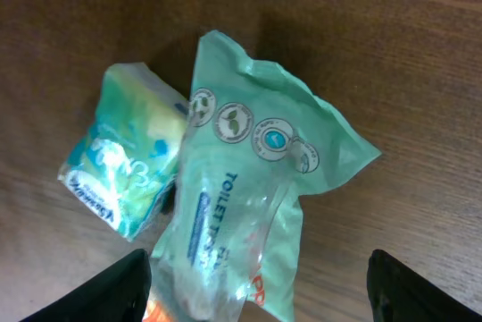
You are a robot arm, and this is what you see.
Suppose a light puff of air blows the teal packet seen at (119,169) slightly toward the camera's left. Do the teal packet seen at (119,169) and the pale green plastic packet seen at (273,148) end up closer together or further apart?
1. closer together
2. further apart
2
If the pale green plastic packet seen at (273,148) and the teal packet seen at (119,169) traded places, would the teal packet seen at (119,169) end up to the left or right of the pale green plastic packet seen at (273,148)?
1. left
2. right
2
